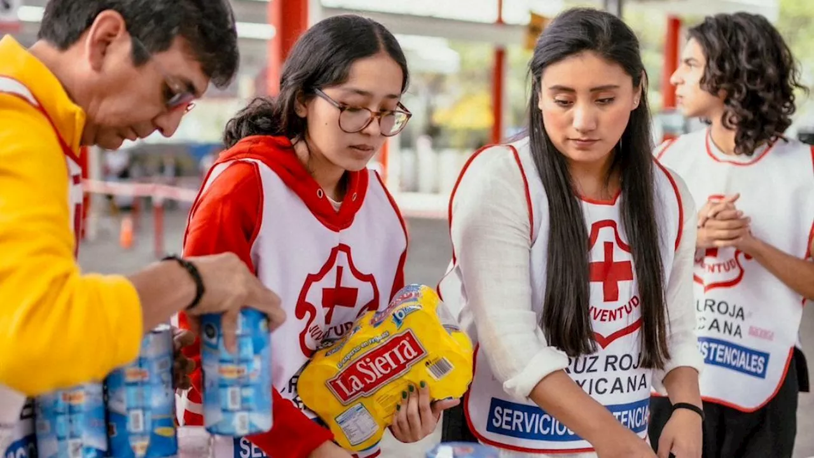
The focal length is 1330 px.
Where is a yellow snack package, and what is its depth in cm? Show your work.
Location: (386, 366)
Edge pixels: (317, 413), (455, 320)
Size in the image = √((455 − 317)² + (413 − 320)²) = 166 px
Actual size ≈ 24.3 cm
Depth = focal length × actual size ÷ size in the image = 1330 × 24.3 ÷ 166 = 194.7 cm
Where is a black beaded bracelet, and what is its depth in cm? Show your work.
Location: (194, 276)
Edge pixels: (173, 254), (200, 300)
Size in the image = √((200 − 173)² + (300 − 254)²) = 53 px
Actual size ≈ 6.5 cm
Depth = focal length × actual size ÷ size in the image = 1330 × 6.5 ÷ 53 = 163.1 cm
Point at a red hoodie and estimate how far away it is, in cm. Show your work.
Location: (238, 236)
Edge pixels: (250, 138), (275, 457)
Size in the image = √((275 − 250)² + (457 − 138)²) = 320 px
Actual size ≈ 46.7 cm
Depth = focal length × actual size ÷ size in the image = 1330 × 46.7 ÷ 320 = 194.1 cm
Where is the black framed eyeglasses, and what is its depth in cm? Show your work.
Location: (367, 116)
Edge pixels: (314, 93), (406, 124)
Size in the image = √((406 − 314)² + (124 − 93)²) = 97 px
Actual size ≈ 14.8 cm
Depth = focal length × actual size ÷ size in the image = 1330 × 14.8 ÷ 97 = 202.9 cm
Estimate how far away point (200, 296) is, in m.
1.64
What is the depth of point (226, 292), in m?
1.65
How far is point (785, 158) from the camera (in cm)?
261.4
